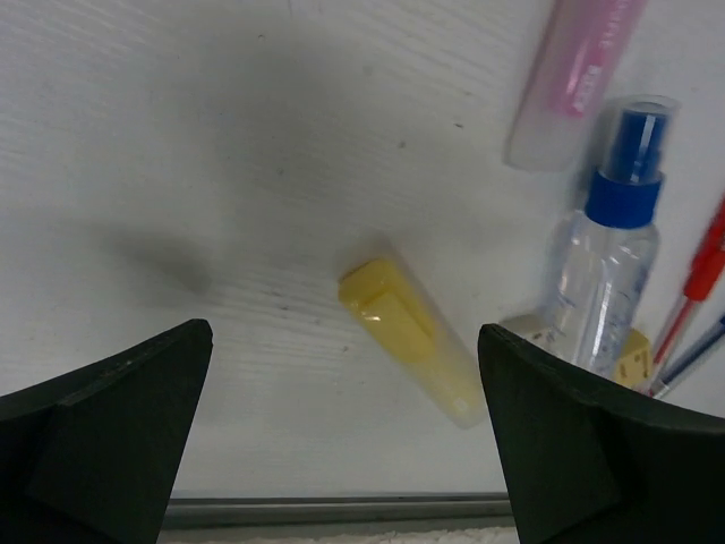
> gripper left or right of the yellow highlighter at [376, 291]?
left
> Does the pink highlighter at [590, 31] fall outside a 30 cm radius around the gripper's fingertips?
nope
> Measured from the yellow highlighter at [376, 291], is the pink highlighter at [590, 31] up or down in the camera frame?
up
